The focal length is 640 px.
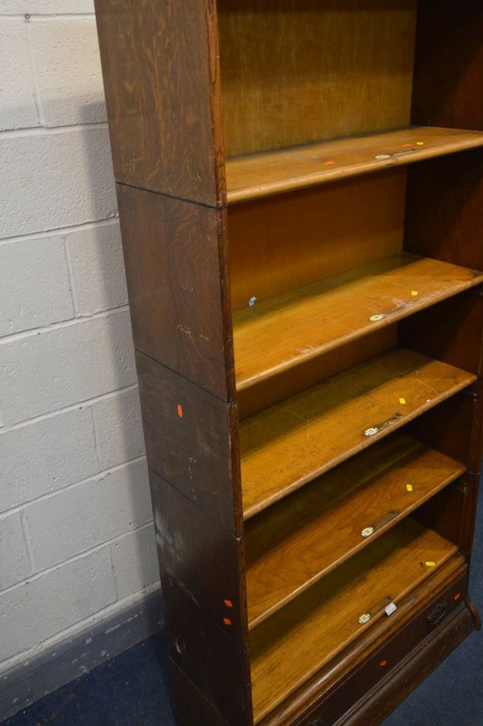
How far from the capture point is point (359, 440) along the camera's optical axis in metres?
1.43

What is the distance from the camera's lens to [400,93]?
1518 millimetres

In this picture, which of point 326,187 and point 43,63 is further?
point 326,187

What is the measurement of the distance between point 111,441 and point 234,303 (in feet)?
1.71

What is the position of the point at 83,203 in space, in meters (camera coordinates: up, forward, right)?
(0.35, 1.37, -0.34)

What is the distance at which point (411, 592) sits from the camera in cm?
176

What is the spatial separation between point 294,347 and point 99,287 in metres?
0.51

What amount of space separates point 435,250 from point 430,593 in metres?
0.92

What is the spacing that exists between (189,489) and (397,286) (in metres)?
0.67

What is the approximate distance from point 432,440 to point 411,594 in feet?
1.35

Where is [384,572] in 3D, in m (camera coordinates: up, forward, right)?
(-0.57, 1.80, 0.39)

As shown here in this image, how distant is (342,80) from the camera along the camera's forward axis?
1402mm

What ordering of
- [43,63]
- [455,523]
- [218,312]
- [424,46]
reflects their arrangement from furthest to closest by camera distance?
[455,523]
[424,46]
[43,63]
[218,312]

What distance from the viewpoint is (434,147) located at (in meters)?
1.24

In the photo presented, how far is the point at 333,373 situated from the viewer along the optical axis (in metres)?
1.71

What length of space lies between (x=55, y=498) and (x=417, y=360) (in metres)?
1.01

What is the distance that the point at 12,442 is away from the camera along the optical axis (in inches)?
59.0

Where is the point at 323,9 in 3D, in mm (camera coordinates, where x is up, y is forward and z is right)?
(756, 1302, 176)

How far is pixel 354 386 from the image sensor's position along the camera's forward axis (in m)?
1.66

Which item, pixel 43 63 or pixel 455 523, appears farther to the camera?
pixel 455 523

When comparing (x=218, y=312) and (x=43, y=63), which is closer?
(x=218, y=312)

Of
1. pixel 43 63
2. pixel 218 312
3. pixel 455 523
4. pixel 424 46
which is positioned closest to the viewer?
pixel 218 312

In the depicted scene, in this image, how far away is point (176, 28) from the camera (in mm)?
876
